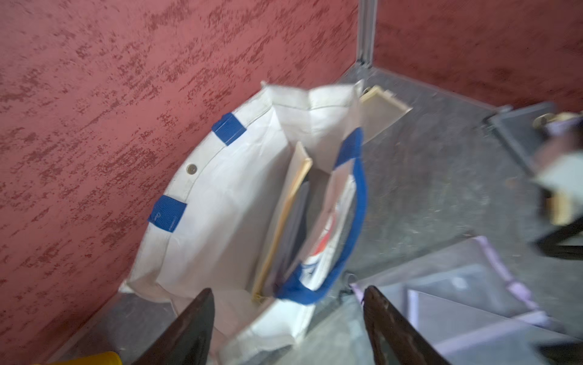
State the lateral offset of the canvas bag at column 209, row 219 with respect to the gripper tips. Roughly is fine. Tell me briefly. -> Roughly 5 inches left.
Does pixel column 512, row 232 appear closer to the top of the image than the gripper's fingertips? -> Yes.
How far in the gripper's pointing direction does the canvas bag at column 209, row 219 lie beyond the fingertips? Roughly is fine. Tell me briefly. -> Estimated 8 inches.
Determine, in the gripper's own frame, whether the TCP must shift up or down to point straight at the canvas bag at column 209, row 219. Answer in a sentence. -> Shift down.
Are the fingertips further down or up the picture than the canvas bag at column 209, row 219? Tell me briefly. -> The fingertips are further down in the picture.
